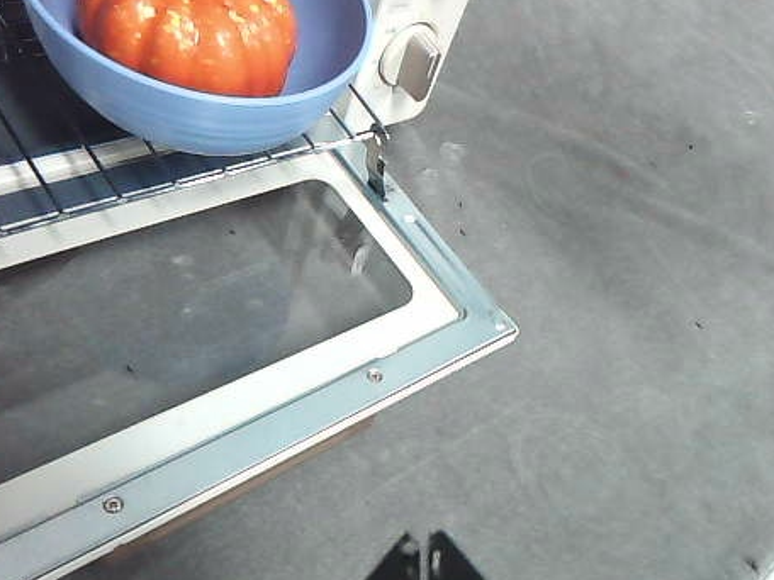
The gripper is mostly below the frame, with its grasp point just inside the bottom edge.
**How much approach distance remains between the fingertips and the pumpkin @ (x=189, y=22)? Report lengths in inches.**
8.5

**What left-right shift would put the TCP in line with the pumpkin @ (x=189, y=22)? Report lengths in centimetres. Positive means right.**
-9.1

